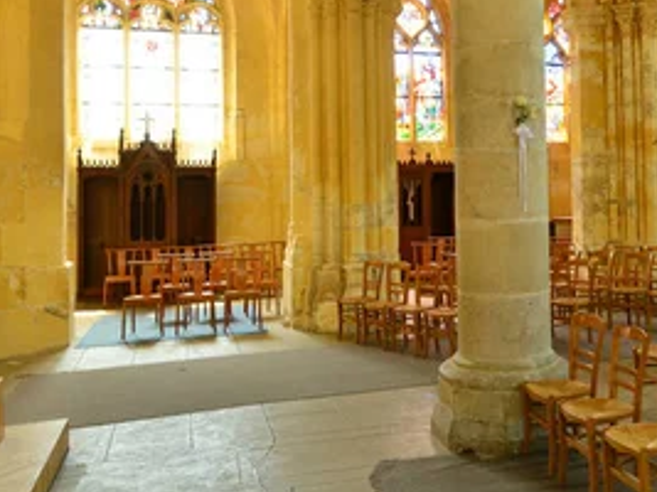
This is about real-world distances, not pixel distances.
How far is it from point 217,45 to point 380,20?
24.4 ft

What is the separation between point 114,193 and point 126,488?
1179cm

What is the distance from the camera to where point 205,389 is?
765 centimetres

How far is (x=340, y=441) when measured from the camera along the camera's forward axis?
5816 mm

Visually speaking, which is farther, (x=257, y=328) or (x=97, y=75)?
(x=97, y=75)

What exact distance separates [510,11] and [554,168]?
15.2m

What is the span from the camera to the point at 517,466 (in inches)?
195

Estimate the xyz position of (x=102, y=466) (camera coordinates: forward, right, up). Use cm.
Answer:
(569, -137, -136)

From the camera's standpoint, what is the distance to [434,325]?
30.7 feet

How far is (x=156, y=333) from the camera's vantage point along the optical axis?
11107 millimetres

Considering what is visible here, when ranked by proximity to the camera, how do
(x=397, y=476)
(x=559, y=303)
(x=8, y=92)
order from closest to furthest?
1. (x=397, y=476)
2. (x=559, y=303)
3. (x=8, y=92)

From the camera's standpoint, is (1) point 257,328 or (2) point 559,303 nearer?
(2) point 559,303

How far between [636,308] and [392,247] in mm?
3400

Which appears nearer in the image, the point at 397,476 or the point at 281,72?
the point at 397,476

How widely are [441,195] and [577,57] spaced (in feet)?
19.5

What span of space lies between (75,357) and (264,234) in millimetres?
8053

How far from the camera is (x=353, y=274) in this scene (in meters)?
11.0

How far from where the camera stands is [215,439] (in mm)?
6081

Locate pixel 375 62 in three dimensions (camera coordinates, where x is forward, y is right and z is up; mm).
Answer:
(11214, 644, 2523)

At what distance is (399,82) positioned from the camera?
61.9 feet

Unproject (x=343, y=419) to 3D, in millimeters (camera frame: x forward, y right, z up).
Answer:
(6355, 139, -1280)

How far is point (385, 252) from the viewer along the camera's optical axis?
1130 centimetres

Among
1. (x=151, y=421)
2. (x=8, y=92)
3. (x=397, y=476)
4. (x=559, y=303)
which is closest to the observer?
(x=397, y=476)
